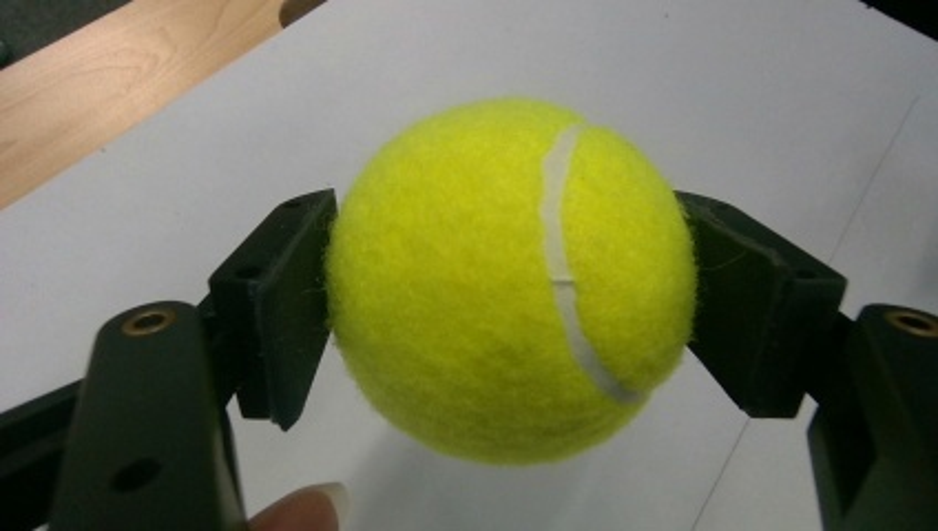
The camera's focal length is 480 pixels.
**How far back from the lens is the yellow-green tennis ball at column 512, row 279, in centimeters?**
7.5

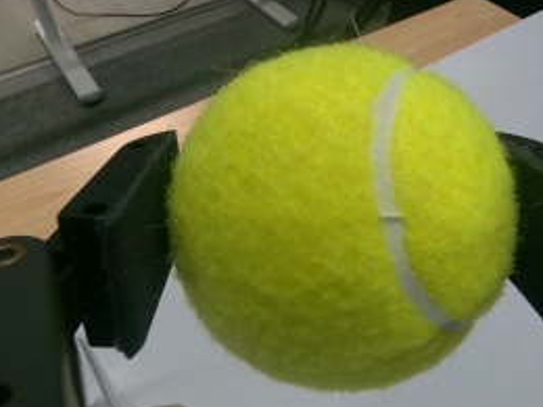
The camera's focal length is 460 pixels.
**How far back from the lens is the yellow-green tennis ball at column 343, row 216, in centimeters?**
7.4

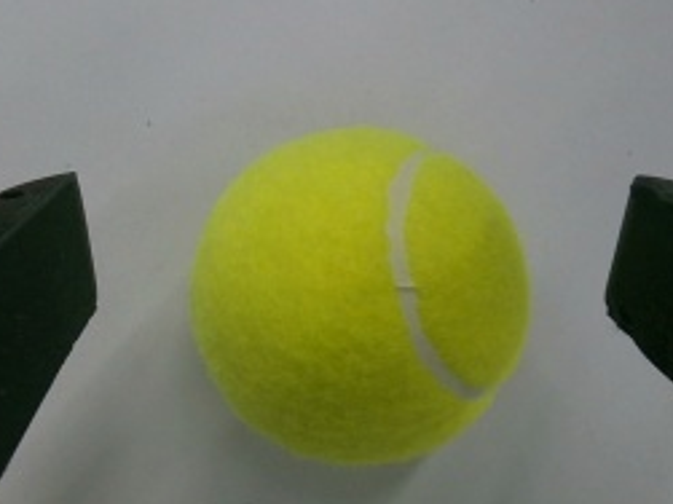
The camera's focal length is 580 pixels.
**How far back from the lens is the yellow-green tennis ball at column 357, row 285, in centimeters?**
8.5

